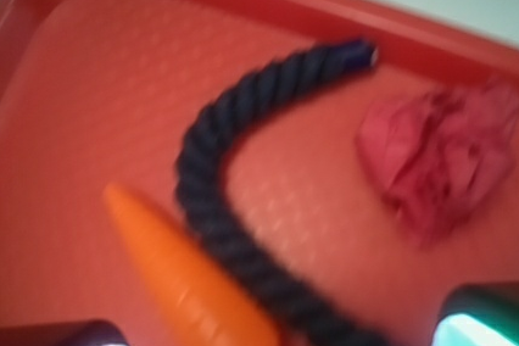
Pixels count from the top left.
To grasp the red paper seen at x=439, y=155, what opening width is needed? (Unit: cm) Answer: About 5.0 cm.
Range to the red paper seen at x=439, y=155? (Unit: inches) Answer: It's roughly 4.7 in from the lens.
